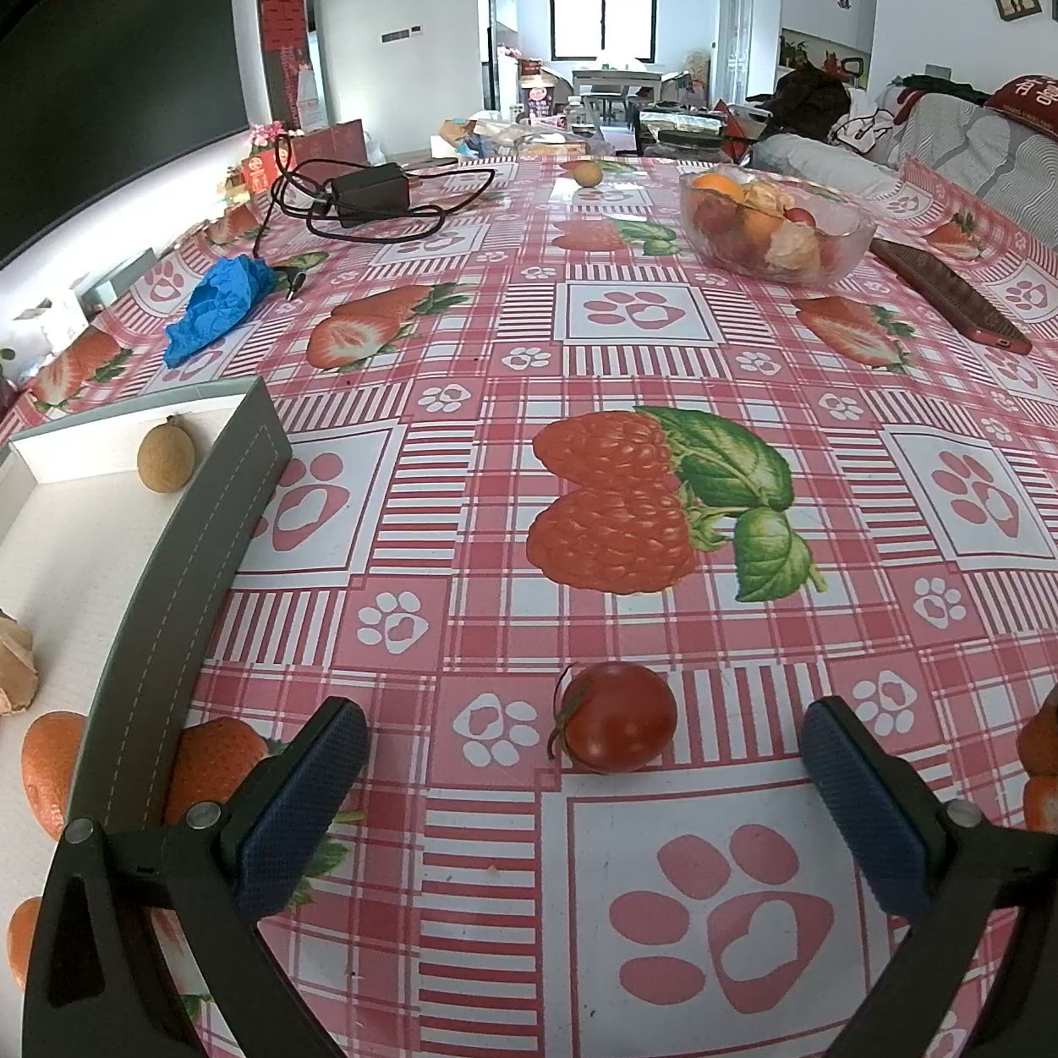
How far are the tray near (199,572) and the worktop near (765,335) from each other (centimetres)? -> 24.4cm.
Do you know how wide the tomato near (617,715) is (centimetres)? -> 2.5cm.
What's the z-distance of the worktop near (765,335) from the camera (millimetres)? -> 219mm.
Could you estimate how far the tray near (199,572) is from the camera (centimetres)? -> 11.5cm.
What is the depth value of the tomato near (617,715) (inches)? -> 3.8in.
